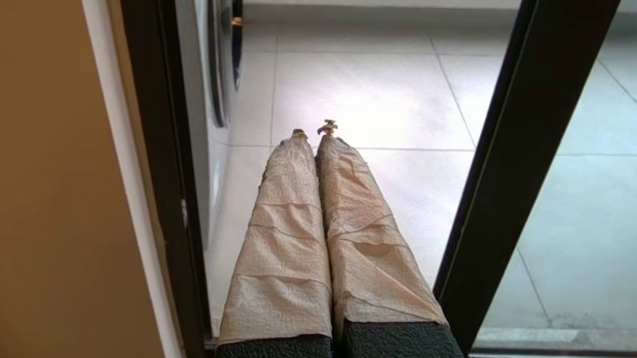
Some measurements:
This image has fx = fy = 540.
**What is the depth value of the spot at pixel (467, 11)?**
Roughly 2031 mm.

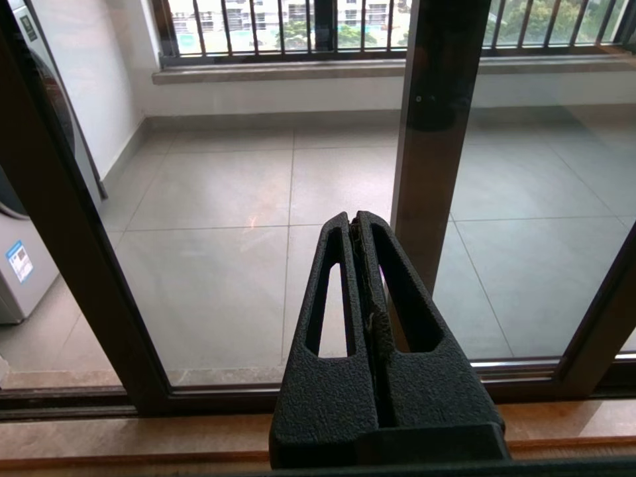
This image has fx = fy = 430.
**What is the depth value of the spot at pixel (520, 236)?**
Roughly 673 mm.

